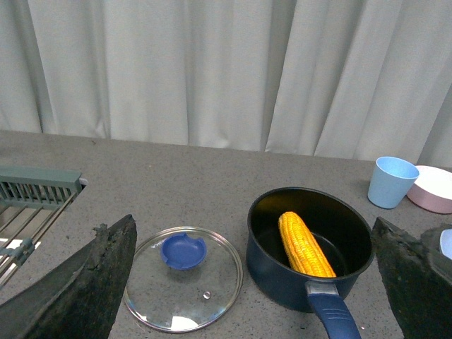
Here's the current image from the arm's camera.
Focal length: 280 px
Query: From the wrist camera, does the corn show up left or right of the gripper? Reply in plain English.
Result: Looks like right.
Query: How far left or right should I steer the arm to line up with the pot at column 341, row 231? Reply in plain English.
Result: Something like 16.9 cm right.
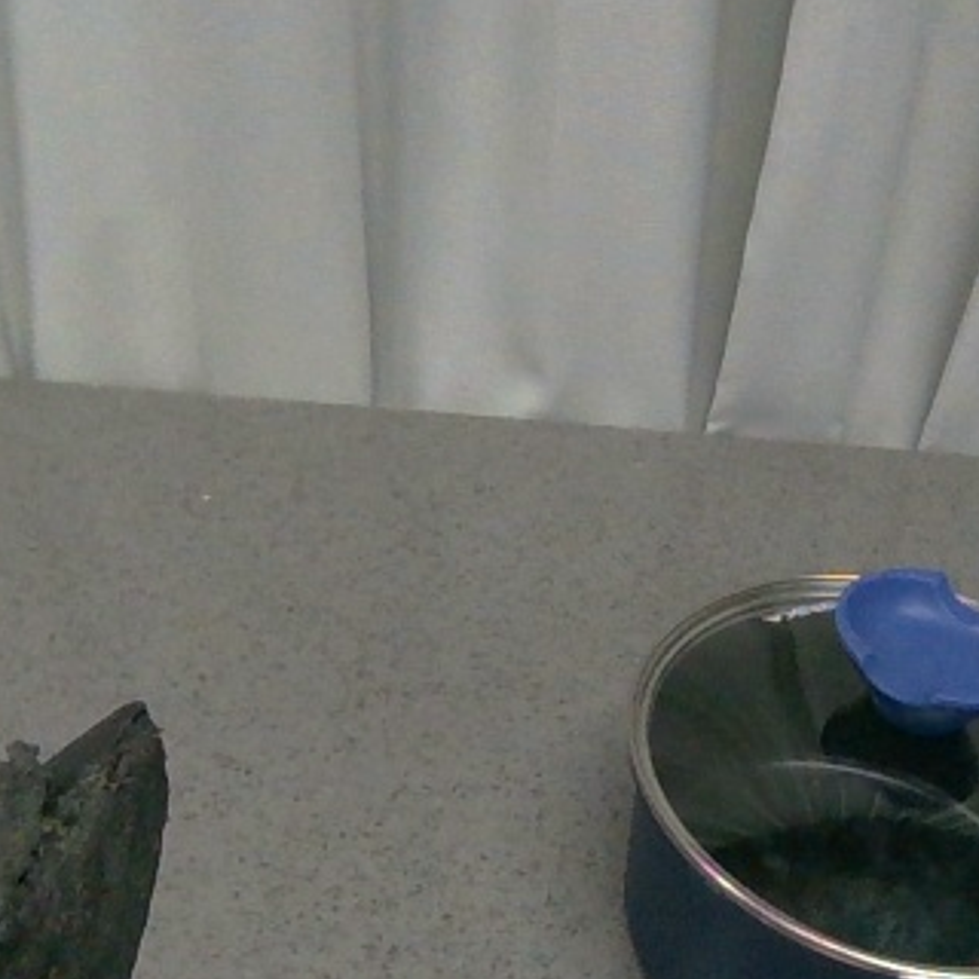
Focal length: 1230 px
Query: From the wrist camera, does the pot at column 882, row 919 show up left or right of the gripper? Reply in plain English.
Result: Looks like right.
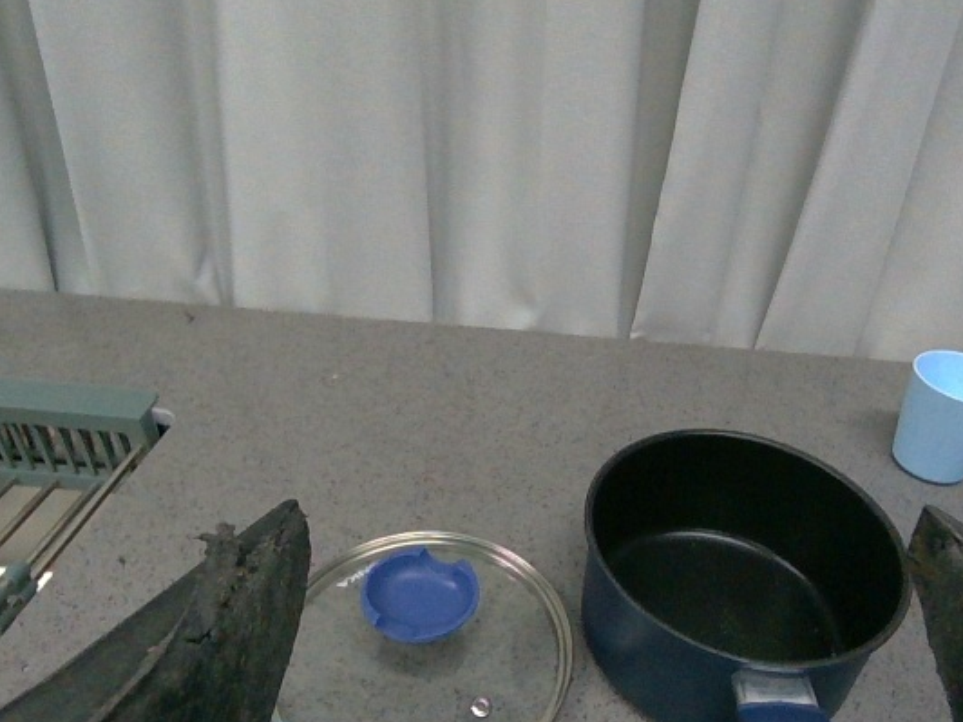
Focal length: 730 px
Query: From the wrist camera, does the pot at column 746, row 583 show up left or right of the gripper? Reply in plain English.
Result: Looks like right.
